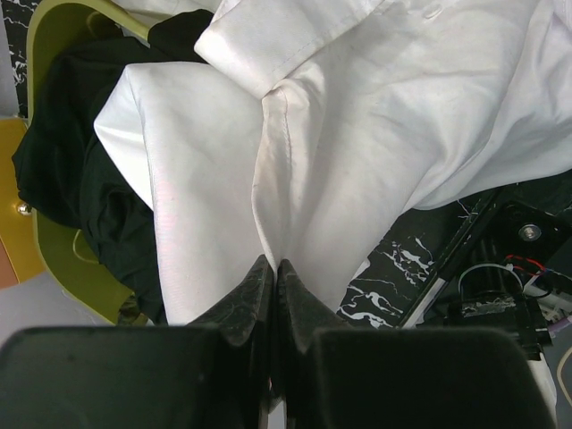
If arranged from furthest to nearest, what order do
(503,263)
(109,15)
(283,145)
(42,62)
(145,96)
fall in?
(503,263), (42,62), (109,15), (145,96), (283,145)

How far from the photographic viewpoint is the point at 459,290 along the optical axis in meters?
0.394

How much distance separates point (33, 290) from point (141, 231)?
0.358 m

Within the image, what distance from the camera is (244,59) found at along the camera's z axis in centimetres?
18.3

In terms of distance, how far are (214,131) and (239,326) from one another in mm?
135

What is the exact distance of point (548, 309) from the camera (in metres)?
0.405

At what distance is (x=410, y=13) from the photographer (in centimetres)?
21.2

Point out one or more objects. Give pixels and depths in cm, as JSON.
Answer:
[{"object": "green bin", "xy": [54, 241], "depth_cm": 45.7}, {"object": "black garment", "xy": [71, 161], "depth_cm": 37.5}, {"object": "shirt", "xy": [357, 116], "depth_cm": 20.2}]

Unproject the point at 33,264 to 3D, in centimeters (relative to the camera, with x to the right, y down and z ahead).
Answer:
(-36.1, 7.1, 50.8)

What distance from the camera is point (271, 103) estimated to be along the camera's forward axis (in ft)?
0.583

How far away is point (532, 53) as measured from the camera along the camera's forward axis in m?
0.226

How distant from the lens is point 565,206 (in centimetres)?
35.2

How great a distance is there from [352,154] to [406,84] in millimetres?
57

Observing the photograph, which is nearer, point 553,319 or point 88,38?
point 88,38

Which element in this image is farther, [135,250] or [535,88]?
[135,250]

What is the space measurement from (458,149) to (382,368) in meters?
0.193

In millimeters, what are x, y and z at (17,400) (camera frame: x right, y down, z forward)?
(-22, 16, 29)

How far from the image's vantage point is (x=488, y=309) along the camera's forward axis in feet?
1.007
